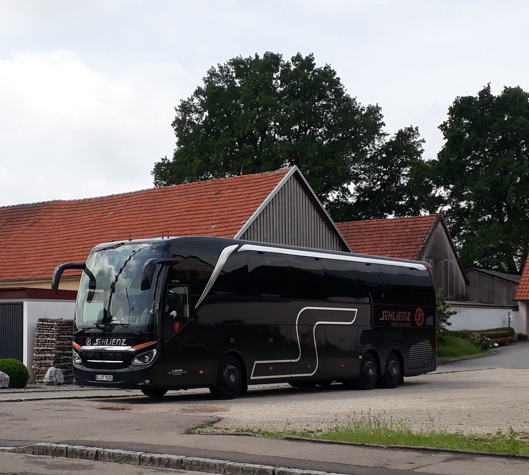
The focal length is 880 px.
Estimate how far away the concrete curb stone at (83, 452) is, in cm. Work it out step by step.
Edges: (67, 451), (96, 454)
Real size ≈ 35.7 cm
Apparent size = √((96 - 67)² + (454 - 451)²) = 29 px
Depth = focal length · real size / apparent size = 880 · 35.7 / 29 = 1083.3 cm
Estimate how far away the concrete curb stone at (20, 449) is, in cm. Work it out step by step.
Edges: (10, 451), (33, 448)
Real size ≈ 29.0 cm
Apparent size = √((33 - 10)² + (451 - 448)²) = 23 px
Depth = focal length · real size / apparent size = 880 · 29.0 / 23 = 1109.6 cm
